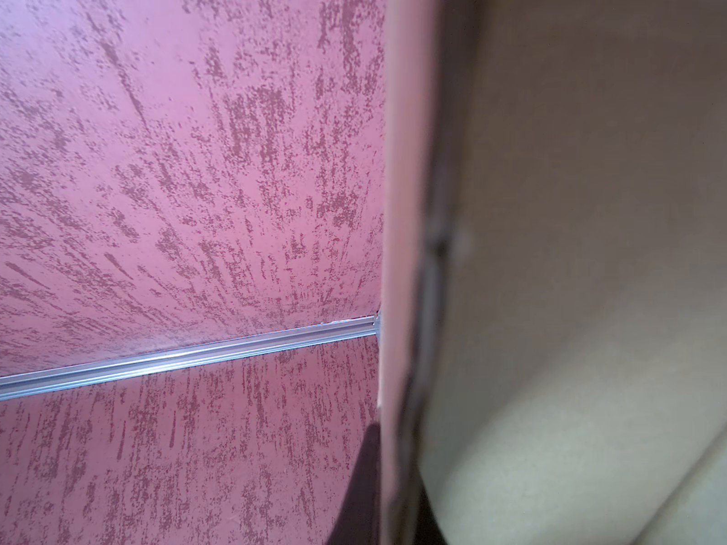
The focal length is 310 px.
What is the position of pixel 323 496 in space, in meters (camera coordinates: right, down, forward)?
(-0.078, 0.421, 0.632)

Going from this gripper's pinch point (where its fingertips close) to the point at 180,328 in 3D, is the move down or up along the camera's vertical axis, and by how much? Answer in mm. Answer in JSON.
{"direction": "down", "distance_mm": 49}

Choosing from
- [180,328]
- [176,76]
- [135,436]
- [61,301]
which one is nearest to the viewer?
[176,76]

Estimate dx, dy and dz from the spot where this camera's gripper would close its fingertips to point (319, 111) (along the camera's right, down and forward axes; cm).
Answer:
(-4.3, -18.1, 17.2)

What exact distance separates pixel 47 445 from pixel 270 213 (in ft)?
2.135

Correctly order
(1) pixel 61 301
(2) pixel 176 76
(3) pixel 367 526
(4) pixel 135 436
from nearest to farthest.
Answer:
(3) pixel 367 526
(2) pixel 176 76
(1) pixel 61 301
(4) pixel 135 436

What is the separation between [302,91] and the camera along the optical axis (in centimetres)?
24.9

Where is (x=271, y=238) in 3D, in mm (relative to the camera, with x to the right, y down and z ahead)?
(-120, -43, 411)

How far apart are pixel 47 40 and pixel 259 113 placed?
123mm

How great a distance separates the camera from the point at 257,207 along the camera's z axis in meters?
0.355

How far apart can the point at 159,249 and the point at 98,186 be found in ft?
0.345

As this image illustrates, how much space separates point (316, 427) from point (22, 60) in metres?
0.666

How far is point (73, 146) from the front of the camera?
25.2 centimetres

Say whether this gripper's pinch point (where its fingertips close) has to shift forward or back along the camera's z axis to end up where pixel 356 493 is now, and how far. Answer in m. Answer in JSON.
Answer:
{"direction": "back", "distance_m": 0.026}

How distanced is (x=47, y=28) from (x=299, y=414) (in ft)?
2.179

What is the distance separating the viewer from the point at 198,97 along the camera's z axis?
23.8 centimetres

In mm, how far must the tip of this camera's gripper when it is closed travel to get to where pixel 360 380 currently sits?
675

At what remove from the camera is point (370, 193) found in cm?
37.7

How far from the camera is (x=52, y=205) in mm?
296

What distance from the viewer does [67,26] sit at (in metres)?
0.188

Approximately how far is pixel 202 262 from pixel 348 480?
0.508m

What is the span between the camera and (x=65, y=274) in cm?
38.7

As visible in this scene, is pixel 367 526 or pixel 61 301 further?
pixel 61 301

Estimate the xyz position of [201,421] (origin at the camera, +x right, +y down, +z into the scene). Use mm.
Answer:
(-334, 288, 664)

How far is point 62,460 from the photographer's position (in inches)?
23.92

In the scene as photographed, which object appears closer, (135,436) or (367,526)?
(367,526)

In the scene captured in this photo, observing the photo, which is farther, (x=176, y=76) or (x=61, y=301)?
(x=61, y=301)
